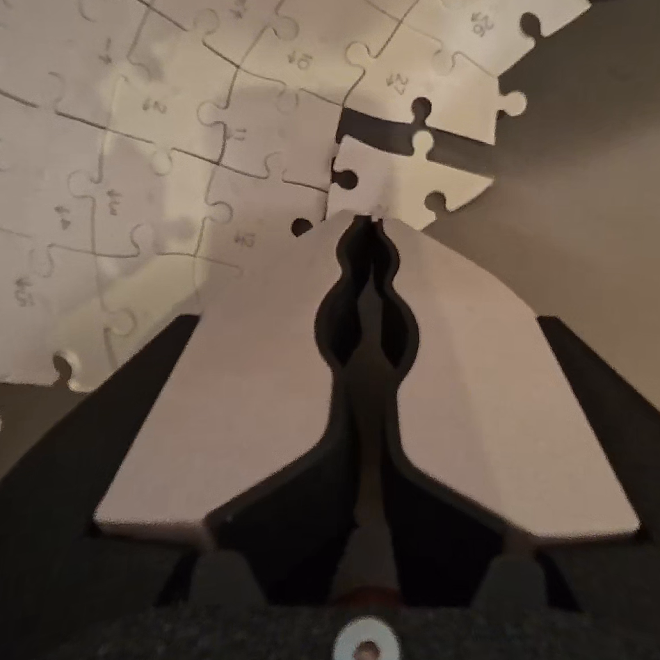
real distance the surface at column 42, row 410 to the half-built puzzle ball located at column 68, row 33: 10 centimetres
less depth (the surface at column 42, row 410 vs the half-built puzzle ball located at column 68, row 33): the half-built puzzle ball located at column 68, row 33
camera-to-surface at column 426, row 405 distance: 8 centimetres
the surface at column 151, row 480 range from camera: 7 centimetres
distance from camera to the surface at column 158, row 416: 8 centimetres
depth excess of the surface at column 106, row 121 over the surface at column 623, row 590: 5 centimetres
